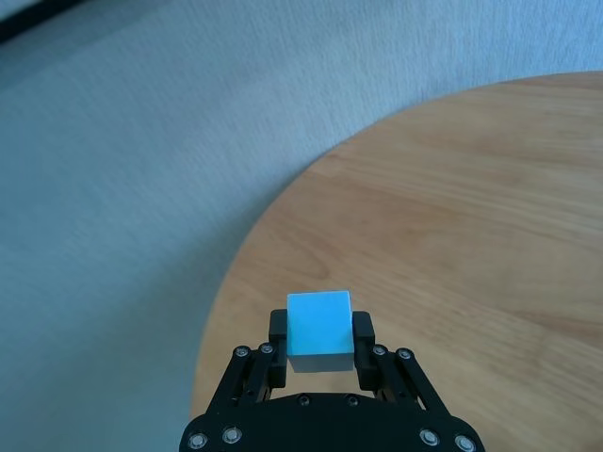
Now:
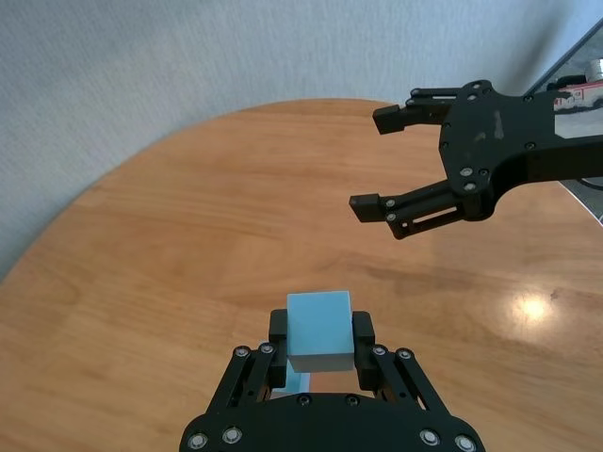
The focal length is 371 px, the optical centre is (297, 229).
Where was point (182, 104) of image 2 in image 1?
[432, 71]
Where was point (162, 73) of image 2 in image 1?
[425, 33]
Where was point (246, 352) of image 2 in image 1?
on the gripper
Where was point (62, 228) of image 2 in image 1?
[299, 195]
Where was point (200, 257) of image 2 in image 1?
[476, 254]
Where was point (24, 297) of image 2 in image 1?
[267, 261]
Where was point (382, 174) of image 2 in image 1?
out of view
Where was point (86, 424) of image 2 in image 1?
hidden
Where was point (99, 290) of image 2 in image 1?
[350, 270]
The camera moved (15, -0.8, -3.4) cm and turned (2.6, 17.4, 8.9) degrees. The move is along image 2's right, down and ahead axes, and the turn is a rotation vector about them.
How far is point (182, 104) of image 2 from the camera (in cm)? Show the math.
Match in image 1: (432, 71)
Lens distortion: small
Corrected for the turn = (432, 71) rotated by (-2.6, -17.4, -8.9) degrees = (290, 89)
Disparity in x = 290 - 182 = 108 px
Pixels from centre = 290 - 297 = -7 px
Depth = (focal length * move right - pixels from centre * move ahead) / disparity = (371 * 15 - (-7) * (-3.4)) / 108 = (5565 - 23.8) / 108 = 5541.2 / 108 = 51.3 cm
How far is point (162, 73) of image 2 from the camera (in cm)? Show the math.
Match in image 1: (425, 33)
Lens distortion: small
Corrected for the turn = (425, 33) rotated by (-2.6, -17.4, -8.9) degrees = (279, 54)
Disparity in x = 279 - 162 = 117 px
Pixels from centre = 279 - 297 = -18 px
Depth = (focal length * move right - pixels from centre * move ahead) / disparity = (371 * 15 - (-18) * (-3.4)) / 117 = (5565 - 61.2) / 117 = 5503.8 / 117 = 47.0 cm
